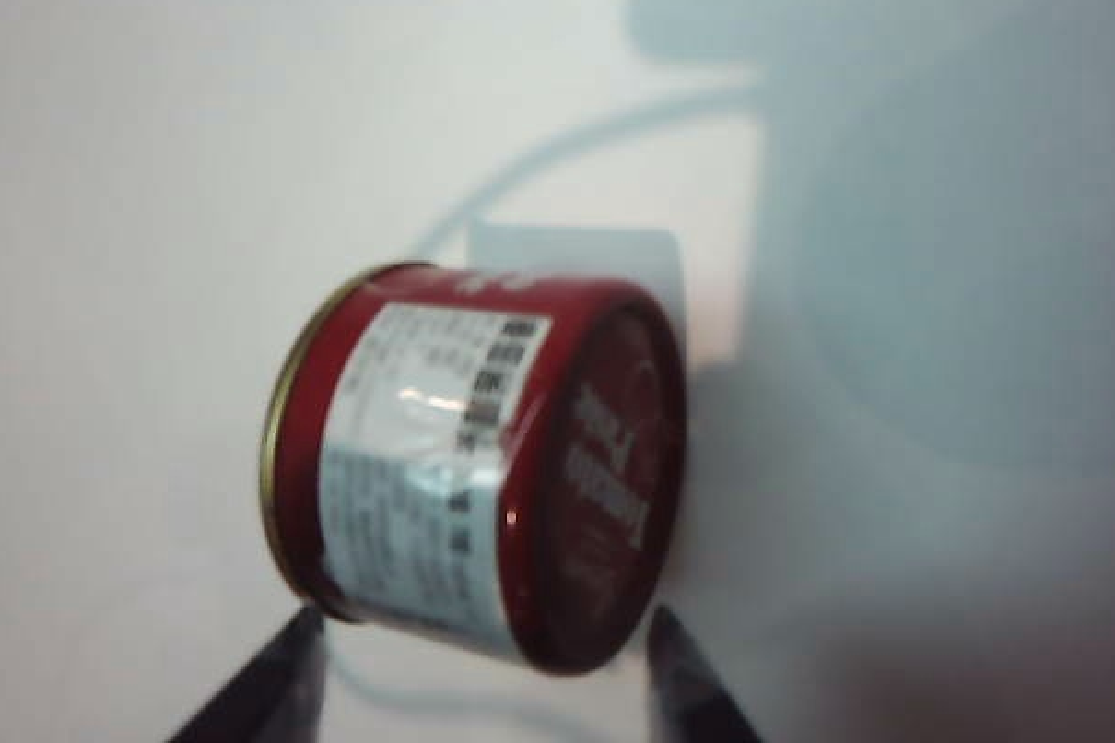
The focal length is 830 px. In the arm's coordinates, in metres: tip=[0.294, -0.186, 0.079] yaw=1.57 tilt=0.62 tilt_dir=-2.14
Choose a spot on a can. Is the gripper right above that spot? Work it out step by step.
Can: pixel (474, 430)
Where the gripper would land: (484, 638)
Gap right in the image ≈ -0.001 m
Gap up in the image ≈ 0.024 m
Image right, in the arm's axes = (cos(yaw), sin(yaw)) = (cos(1.57), sin(1.57)) = (0.001, 1.000)
Image up, in the arm's axes = (-sin(yaw), cos(yaw)) = (-1.000, 0.001)
Move = gap right × image right + gap up × image up = -0.001 × (0.001, 1.000) + 0.024 × (-1.000, 0.001) = (-0.024, -0.001) m
New position = tip + move = (0.294, -0.186) + (-0.024, -0.001) = (0.270, -0.187) m
Distance to move = √((-0.024)² + (-0.001)²) = 0.024 m
Lined up (within 0.02 m)? 0.024 ≥ 0.02, so no
